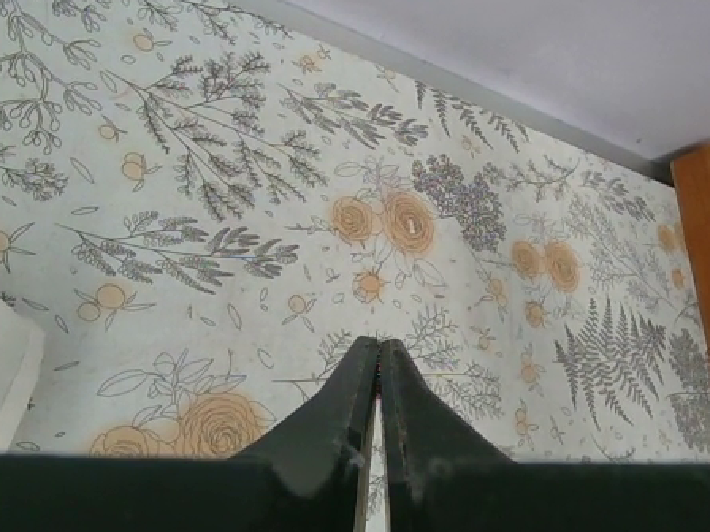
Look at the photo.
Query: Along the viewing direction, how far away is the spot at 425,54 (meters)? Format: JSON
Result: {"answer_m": 0.437}
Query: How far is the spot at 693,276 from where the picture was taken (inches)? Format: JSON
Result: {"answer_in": 22.4}
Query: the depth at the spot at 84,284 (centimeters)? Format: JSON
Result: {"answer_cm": 25.7}
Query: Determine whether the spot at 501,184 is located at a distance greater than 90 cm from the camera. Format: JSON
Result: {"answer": false}
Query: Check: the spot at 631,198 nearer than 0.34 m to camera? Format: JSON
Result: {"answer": false}
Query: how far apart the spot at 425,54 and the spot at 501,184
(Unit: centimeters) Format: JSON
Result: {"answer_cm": 10.7}
